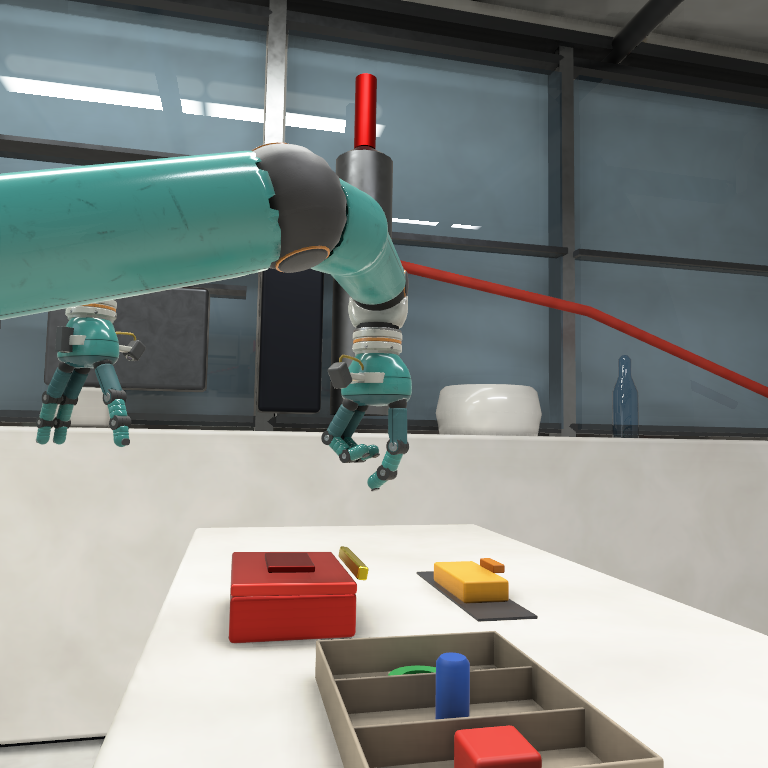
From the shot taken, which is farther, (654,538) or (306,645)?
(654,538)

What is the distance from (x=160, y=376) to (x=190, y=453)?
0.37m

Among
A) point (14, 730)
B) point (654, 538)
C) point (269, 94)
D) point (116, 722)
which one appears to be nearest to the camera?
point (116, 722)

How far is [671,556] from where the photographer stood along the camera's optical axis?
2.79m

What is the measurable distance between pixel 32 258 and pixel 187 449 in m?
2.08

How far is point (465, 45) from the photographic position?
10.631 feet

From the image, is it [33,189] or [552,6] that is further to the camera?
[552,6]

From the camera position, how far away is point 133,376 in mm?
2519

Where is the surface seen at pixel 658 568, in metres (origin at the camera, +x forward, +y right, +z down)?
(2.768, 1.187, 0.798)

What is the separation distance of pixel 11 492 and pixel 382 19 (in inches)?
106.69

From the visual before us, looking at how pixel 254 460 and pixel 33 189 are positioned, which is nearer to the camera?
pixel 33 189

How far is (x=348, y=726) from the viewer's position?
425mm

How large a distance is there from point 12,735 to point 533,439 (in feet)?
7.15

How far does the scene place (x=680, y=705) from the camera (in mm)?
551

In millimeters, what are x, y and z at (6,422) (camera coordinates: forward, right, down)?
(2803, -1653, 169)

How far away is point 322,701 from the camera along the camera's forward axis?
546mm

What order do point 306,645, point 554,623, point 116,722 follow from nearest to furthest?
point 116,722 < point 306,645 < point 554,623

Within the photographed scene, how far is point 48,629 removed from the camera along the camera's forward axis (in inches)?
87.52

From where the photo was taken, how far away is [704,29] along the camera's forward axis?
12.063ft

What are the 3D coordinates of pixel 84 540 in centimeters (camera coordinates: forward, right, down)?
(227.0, -106.2, 55.5)

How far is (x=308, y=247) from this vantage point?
1.535ft

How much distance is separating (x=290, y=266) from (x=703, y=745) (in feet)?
1.55

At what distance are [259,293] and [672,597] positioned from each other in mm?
2270
